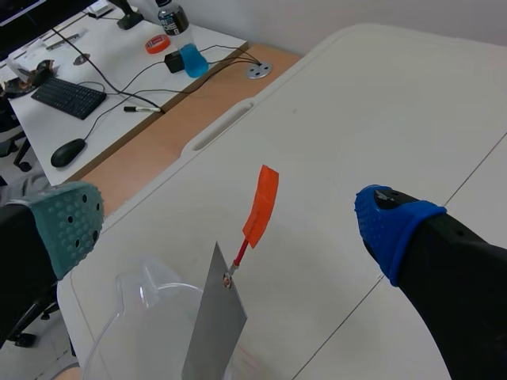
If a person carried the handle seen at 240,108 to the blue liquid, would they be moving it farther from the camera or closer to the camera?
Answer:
farther
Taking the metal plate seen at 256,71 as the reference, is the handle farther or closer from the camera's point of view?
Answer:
closer
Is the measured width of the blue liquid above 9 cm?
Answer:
no
